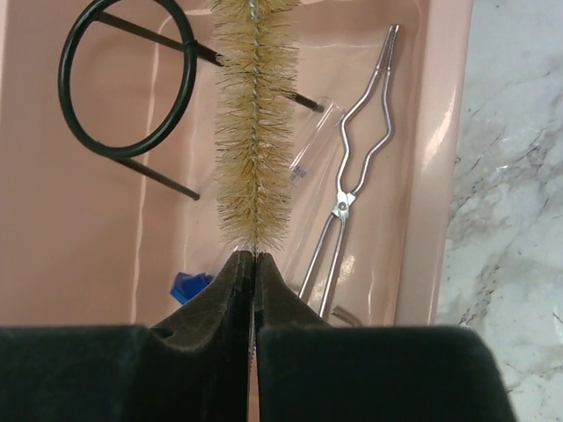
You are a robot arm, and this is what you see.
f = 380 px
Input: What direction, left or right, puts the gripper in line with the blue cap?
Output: Left
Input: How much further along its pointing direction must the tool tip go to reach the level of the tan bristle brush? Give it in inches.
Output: 1 inch
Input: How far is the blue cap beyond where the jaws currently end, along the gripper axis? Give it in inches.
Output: 2 inches
